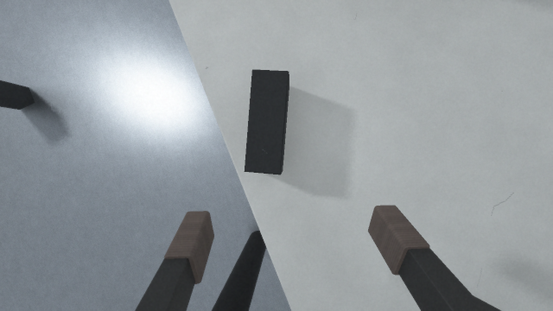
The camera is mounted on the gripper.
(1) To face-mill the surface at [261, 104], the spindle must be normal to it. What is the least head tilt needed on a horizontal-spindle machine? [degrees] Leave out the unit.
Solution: 90
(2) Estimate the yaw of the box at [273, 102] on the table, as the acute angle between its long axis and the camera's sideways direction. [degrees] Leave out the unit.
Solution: 85
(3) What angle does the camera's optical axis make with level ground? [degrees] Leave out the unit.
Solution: 85
